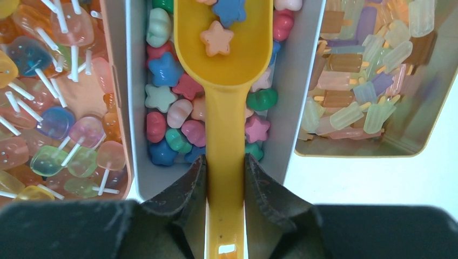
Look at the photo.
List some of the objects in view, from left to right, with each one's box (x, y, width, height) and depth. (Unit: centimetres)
popsicle-shaped candy: [0, 137, 29, 33], 15.5 cm
popsicle-shaped candy: [30, 146, 38, 31], 16.6 cm
popsicle-shaped candy: [36, 106, 39, 34], 16.1 cm
popsicle-shaped candy: [58, 117, 48, 49], 16.7 cm
popsicle-shaped candy: [96, 141, 30, 54], 16.9 cm
star-shaped candy: [145, 84, 33, 29], 16.5 cm
star-shaped candy: [149, 52, 35, 35], 15.5 cm
star-shaped candy: [149, 139, 29, 27], 17.6 cm
star-shaped candy: [172, 73, 32, 27], 16.1 cm
star-shaped candy: [200, 21, 34, 36], 11.0 cm
star-shaped candy: [245, 115, 26, 28], 18.3 cm
star-shaped candy: [250, 67, 22, 25], 17.0 cm
popsicle-shaped candy: [329, 102, 42, 28], 19.6 cm
popsicle-shaped candy: [355, 6, 22, 38], 16.7 cm
popsicle-shaped candy: [378, 41, 35, 32], 18.0 cm
popsicle-shaped candy: [384, 20, 26, 28], 17.2 cm
popsicle-shaped candy: [408, 0, 27, 37], 16.6 cm

